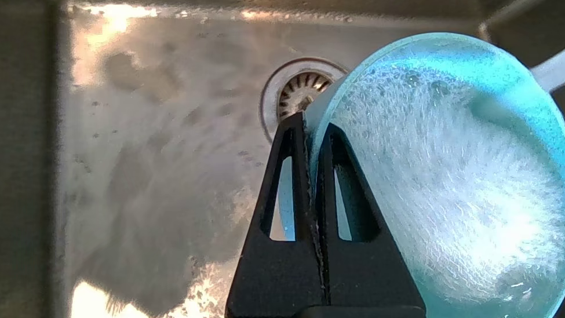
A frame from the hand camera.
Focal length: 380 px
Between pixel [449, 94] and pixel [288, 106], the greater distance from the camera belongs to pixel [288, 106].
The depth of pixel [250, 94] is 36.0 centimetres.
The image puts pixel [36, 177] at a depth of 25.1 centimetres.
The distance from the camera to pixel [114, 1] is 33.7 centimetres.
